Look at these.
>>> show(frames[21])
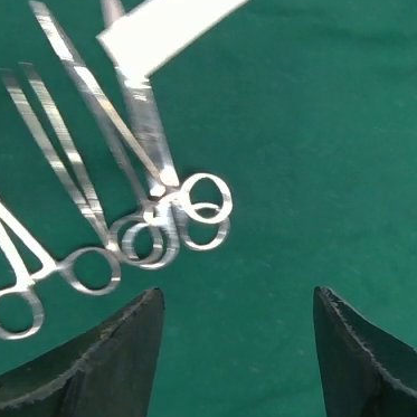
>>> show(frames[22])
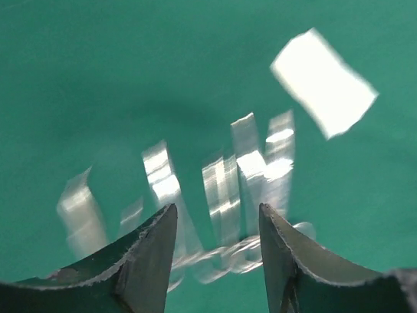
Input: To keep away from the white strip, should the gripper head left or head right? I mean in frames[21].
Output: Right
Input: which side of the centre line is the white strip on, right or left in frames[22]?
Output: Right
